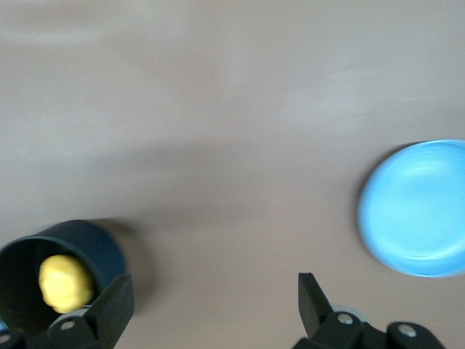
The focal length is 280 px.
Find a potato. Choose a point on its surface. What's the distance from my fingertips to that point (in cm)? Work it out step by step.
Where the fingertips would meet: pixel (215, 278), depth ≈ 16.4 cm
Potato: pixel (66, 282), depth ≈ 39.9 cm
Forward = object depth - fingertip depth = 39.9 - 16.4 = 23.5 cm
Right of the fingertips ≈ -23.0 cm
Down from the fingertips ≈ 9.3 cm
Distance = √(forward² + right² + down²) = √(23.5² + (-23.0)² + 9.3²) = 34.2 cm
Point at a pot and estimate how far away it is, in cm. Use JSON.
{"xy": [81, 248], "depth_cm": 36.3}
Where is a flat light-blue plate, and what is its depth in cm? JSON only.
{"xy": [418, 207], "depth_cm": 40.2}
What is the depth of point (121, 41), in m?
0.400
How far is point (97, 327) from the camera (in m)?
0.111
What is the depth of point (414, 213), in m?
0.404
